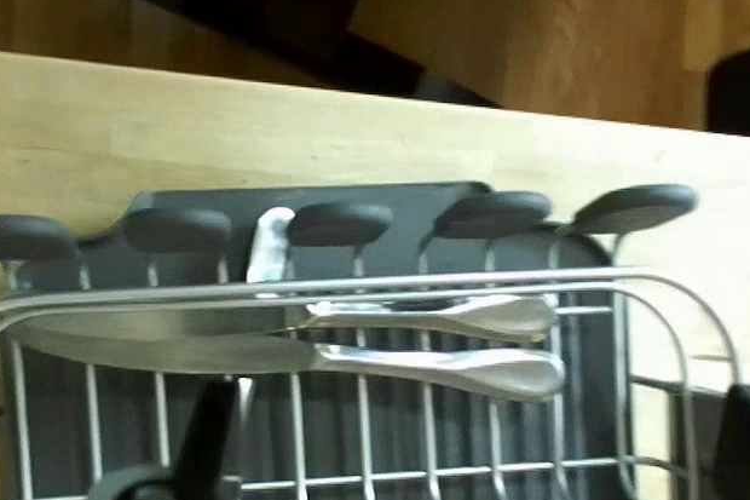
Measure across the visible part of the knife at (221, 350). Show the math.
Real size ≈ 24.3 cm
Edge pixels: (26, 334), (562, 378)
Size in pixels = √((562 - 26)² + (378 - 334)²) = 538 px
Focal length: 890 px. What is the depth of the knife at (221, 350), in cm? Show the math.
Distance = focal length × real size / size in pixels = 890 × 24.3 / 538 = 40.2 cm
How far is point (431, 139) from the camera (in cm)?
45.7
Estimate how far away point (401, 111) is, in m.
0.457
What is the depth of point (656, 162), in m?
0.465
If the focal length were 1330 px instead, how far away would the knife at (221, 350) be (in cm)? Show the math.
Distance = focal length × real size / size in pixels = 1330 × 24.3 / 538 = 60.1 cm
